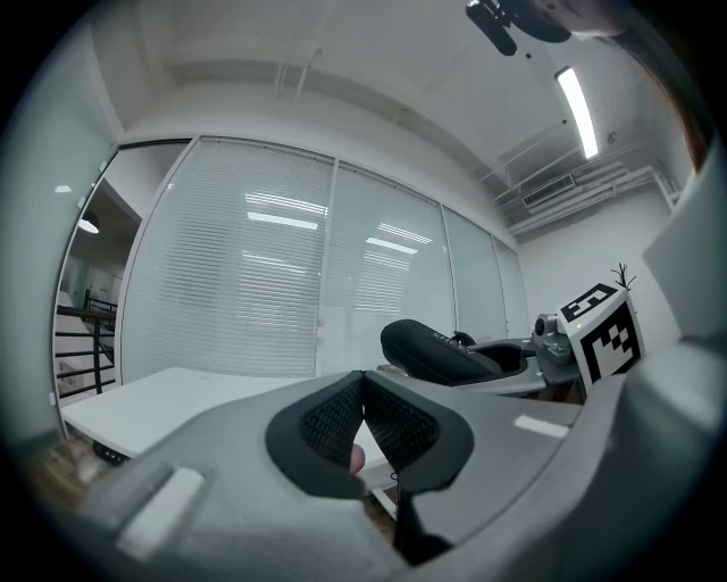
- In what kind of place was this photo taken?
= It was taken indoors, in a white, office-like room with glass partitions.
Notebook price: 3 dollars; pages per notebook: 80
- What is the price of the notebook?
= 3 dollars
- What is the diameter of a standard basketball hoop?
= A standard basketball hoop is 18 inches (about 46 cm) in diameter.
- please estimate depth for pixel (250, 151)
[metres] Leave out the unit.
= 0.87
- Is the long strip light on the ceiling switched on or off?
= Switched on
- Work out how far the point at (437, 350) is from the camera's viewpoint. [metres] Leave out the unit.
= 0.16
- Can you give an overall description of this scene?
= A wide fisheye view shows an indoor room with a white table and a row of glass panels with pale blinds behind it. A grey gripper with dark, textured pads fills the foreground, and another device with a black-and-white patterned marker cube sits to the right. Pipes and a bright strip light run along the ceiling.
